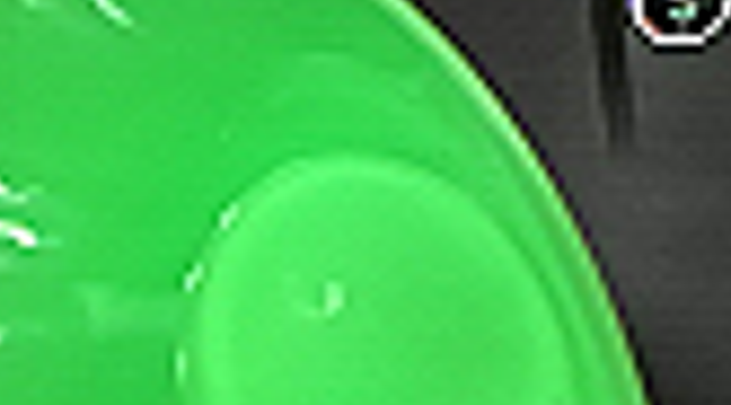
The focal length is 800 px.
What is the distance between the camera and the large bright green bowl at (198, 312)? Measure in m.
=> 0.200
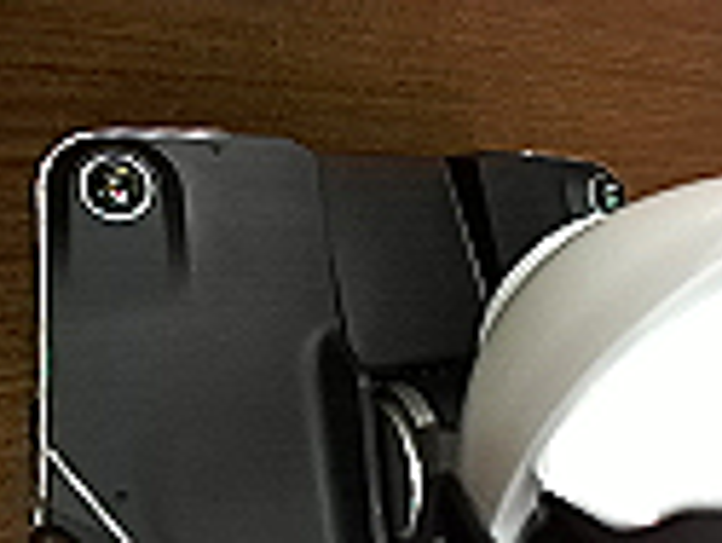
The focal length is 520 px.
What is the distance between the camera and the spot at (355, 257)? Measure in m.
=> 0.538
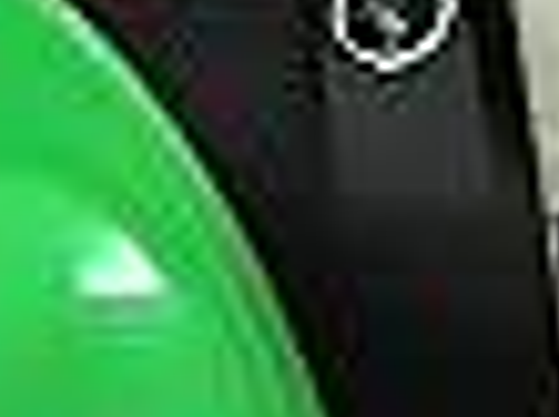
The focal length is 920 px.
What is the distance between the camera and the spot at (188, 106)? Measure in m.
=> 0.464
